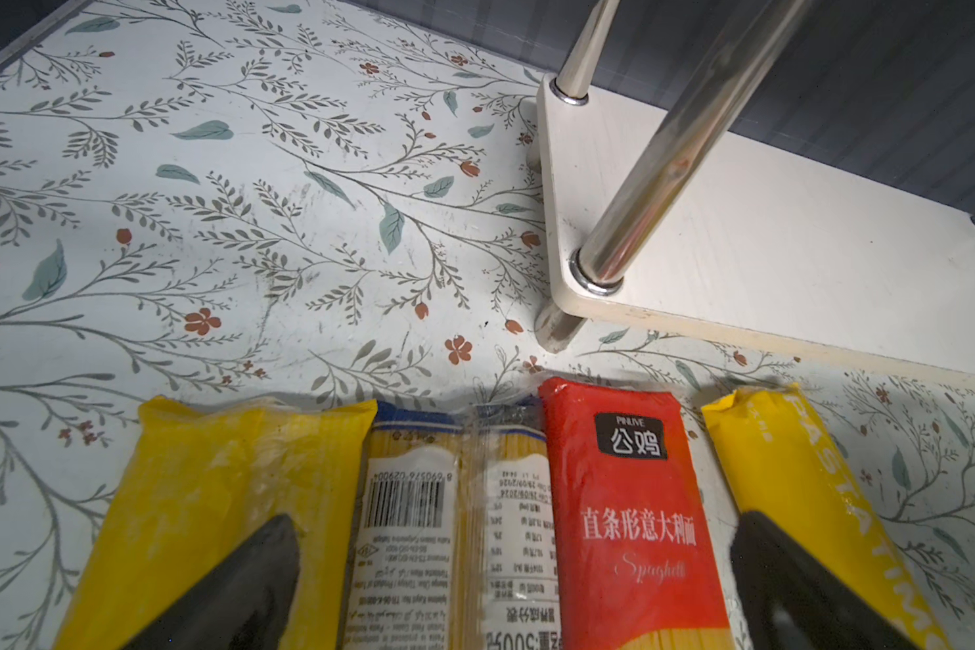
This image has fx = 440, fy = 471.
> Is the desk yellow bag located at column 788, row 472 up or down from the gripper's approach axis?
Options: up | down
down
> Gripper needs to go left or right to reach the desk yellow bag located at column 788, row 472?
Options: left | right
right
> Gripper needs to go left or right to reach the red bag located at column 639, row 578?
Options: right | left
right
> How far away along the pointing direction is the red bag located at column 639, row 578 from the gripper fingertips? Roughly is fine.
2 inches
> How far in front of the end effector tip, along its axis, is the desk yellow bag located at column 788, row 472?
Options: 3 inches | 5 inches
5 inches
